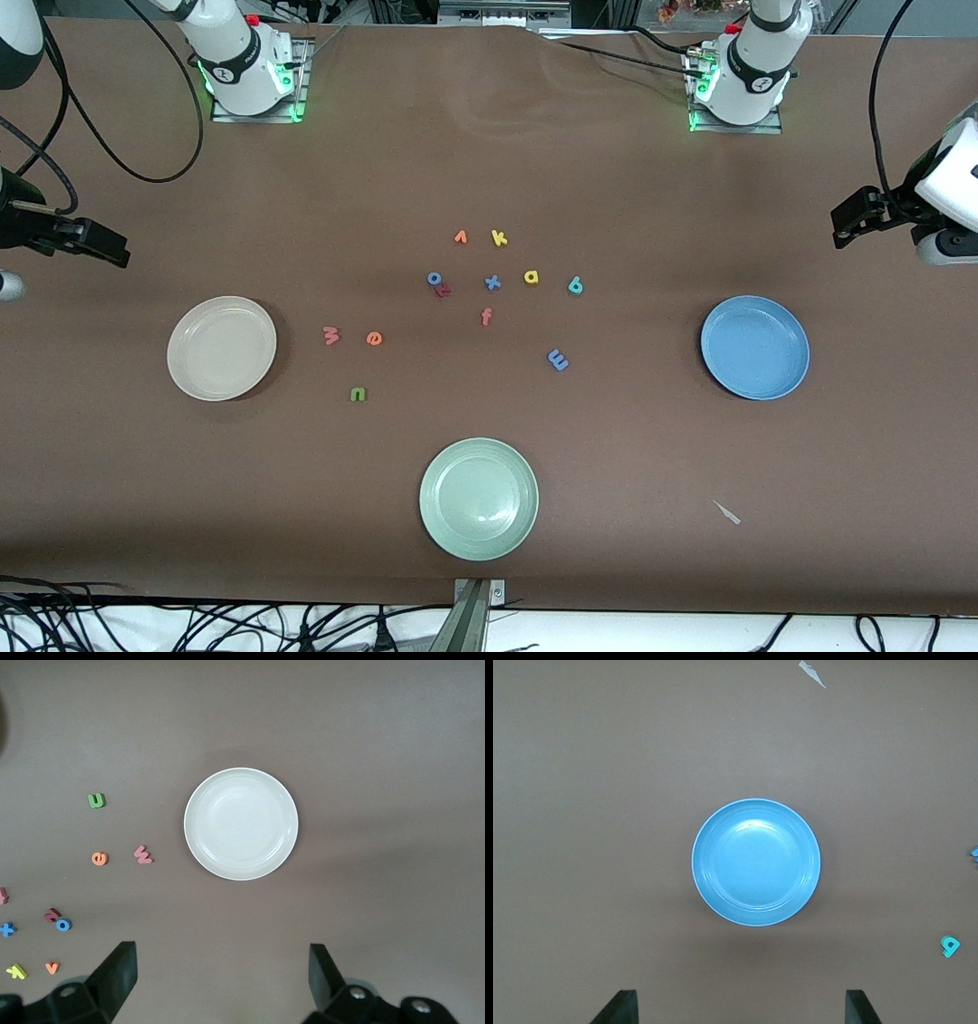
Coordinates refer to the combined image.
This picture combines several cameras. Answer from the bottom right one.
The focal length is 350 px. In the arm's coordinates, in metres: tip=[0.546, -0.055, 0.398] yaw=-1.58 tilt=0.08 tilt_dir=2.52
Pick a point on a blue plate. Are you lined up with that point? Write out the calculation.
Blue plate: pixel (756, 862)
Going straight down, the gripper lands at: (769, 864)
Error right in the image ≈ -0.021 m
Error up in the image ≈ 0.004 m
Image right, in the arm's axes = (cos(yaw), sin(yaw)) = (cos(-1.58), sin(-1.58)) = (-0.009, -1.000)
Image up, in the arm's axes = (-sin(yaw), cos(yaw)) = (1.000, -0.009)
Move = error right · image right + error up · image up = -0.021 · (-0.009, -1.000) + 0.004 · (1.000, -0.009) = (0.004, 0.021) m
Goal = tip + move = (0.546, -0.055) + (0.004, 0.021) = (0.550, -0.034) m
Length of the move = √(0.004² + 0.021²) = 0.021 m
Lined up (within 0.02 m)? 0.021 ≥ 0.02, so no
